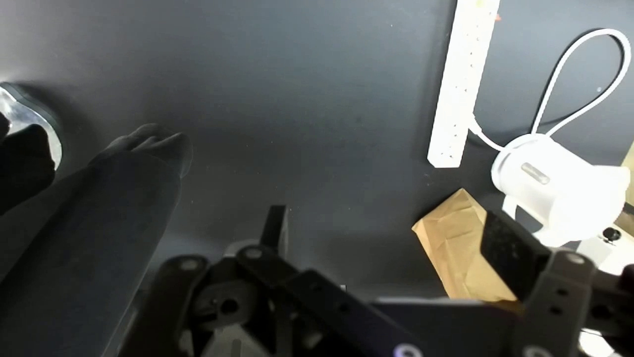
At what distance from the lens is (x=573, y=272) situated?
0.109 m

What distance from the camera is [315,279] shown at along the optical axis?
9.5 centimetres

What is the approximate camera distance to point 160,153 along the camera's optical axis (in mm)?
436

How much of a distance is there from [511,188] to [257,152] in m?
0.484

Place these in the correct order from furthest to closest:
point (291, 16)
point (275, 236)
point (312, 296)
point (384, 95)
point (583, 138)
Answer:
1. point (583, 138)
2. point (384, 95)
3. point (291, 16)
4. point (275, 236)
5. point (312, 296)

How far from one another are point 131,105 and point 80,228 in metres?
0.373

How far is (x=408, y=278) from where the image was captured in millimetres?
870

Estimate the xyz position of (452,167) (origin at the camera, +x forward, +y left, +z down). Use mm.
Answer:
(728, -269, -26)

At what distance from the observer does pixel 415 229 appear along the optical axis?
77.7 centimetres

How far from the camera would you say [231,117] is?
0.635 metres

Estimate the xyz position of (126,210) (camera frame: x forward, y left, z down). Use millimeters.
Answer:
(336, 177, 28)

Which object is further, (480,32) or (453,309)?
(480,32)

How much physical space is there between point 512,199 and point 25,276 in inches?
29.22

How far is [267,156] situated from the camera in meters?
0.680

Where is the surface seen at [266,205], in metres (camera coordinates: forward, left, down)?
(0.730, 0.105, 0.049)

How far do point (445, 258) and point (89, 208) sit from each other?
537 mm

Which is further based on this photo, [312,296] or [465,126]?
[465,126]

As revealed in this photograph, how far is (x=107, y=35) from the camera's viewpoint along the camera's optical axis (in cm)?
55.2

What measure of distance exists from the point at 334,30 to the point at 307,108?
0.446ft

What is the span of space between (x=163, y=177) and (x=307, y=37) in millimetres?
329

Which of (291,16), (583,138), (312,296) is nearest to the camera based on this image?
(312,296)

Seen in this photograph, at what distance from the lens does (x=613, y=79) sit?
0.676 meters

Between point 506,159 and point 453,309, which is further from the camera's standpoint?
point 506,159
